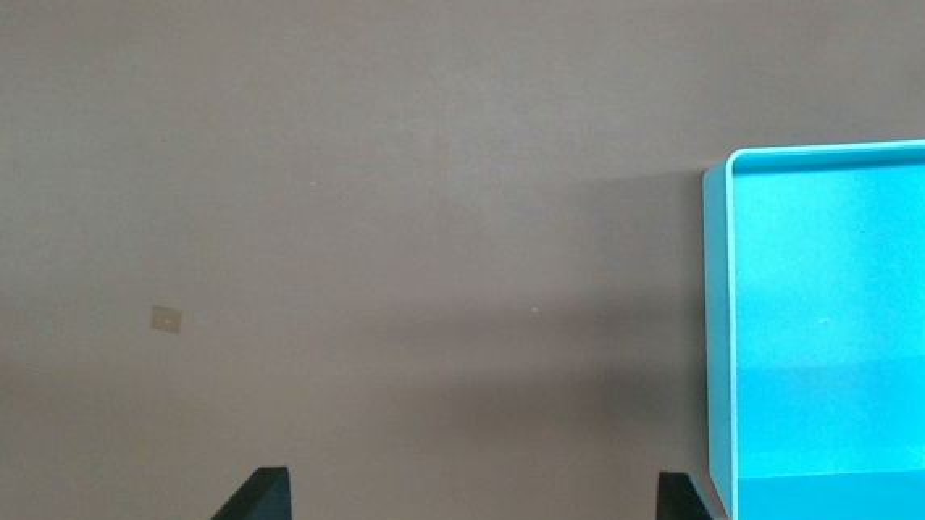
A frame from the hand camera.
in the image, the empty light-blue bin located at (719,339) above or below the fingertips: above
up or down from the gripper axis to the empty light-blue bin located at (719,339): down
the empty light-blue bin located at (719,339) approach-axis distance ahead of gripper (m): 0.366
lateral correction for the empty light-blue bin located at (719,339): right
